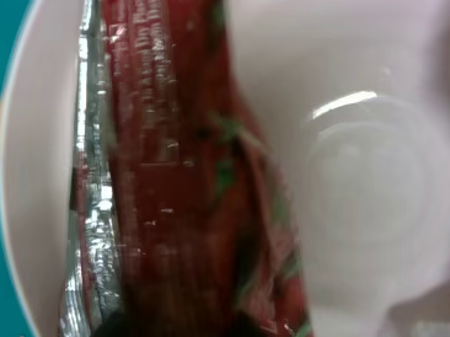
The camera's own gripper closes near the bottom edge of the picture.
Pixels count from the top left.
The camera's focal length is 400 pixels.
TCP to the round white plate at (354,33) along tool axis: 3.6 centimeters
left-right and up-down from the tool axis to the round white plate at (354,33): Right by 4.5 centimeters, then up by 6.4 centimeters
